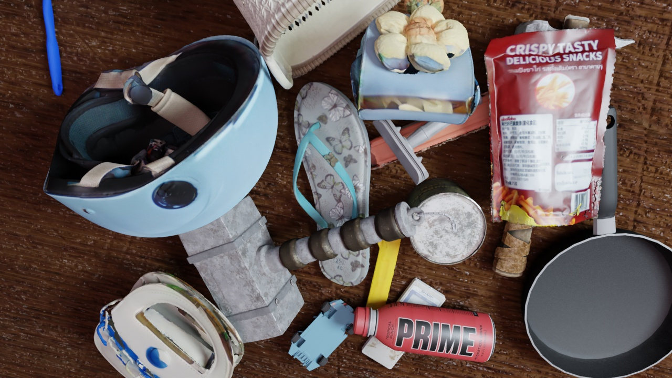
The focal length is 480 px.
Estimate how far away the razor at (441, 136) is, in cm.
55.0
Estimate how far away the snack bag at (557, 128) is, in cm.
52.0
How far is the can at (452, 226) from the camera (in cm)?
59.5
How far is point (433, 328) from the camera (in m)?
0.597
